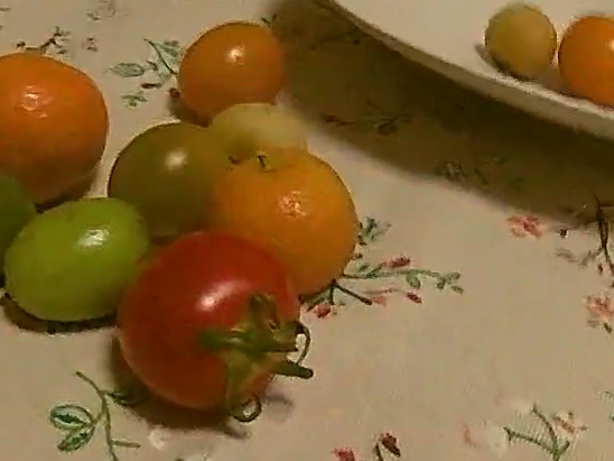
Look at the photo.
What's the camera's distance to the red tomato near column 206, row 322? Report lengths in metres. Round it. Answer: 0.15
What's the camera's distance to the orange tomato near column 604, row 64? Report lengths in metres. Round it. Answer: 0.25
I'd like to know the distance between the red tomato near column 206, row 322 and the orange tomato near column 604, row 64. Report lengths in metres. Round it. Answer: 0.17
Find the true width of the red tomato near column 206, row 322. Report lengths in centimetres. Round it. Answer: 4
